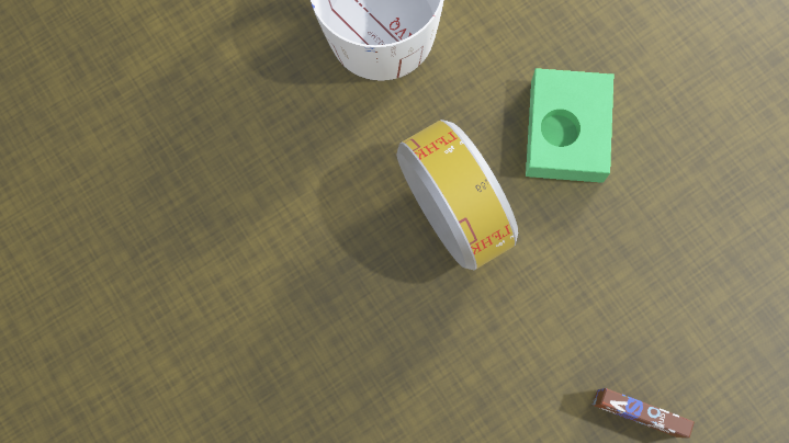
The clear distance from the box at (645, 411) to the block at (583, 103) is 12.7 centimeters.
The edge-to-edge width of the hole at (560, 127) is 2.4 centimeters.
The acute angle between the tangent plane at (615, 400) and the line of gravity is 90°.
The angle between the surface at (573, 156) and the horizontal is 0°.
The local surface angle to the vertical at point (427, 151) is 58°.
